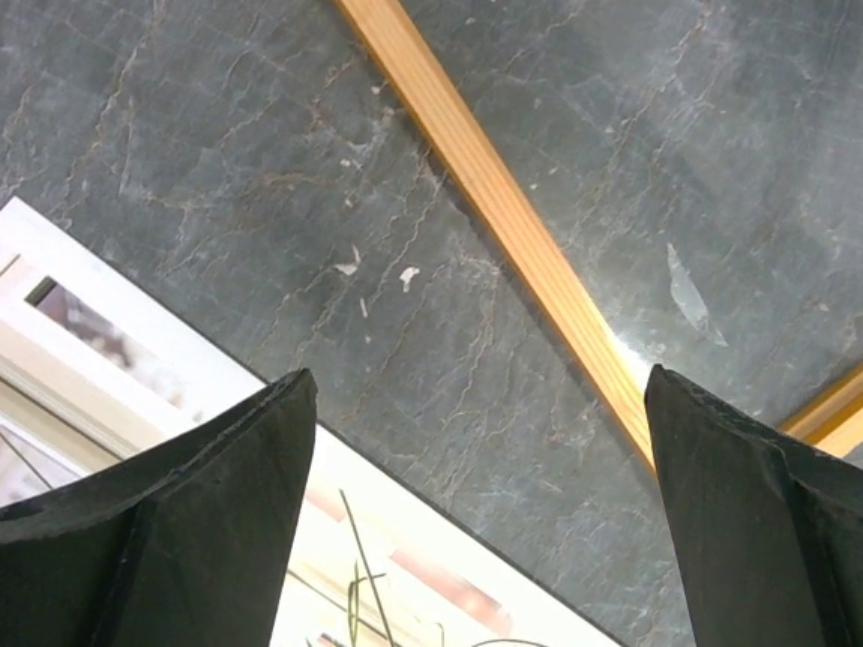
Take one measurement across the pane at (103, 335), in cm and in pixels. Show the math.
Physical size: about 7.2 cm
Edges: (37, 288), (197, 403)
Apparent size = sqrt((197 - 37)^2 + (403 - 288)^2) = 197 px
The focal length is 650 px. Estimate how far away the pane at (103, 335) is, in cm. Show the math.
Distance = focal length * physical size / apparent size = 650 * 7.2 / 197 = 23.8 cm
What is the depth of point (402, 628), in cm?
28.3
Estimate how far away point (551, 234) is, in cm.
28.1
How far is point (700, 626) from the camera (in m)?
0.11
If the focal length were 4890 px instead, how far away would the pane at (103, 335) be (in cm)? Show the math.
Distance = focal length * physical size / apparent size = 4890 * 7.2 / 197 = 178.7 cm
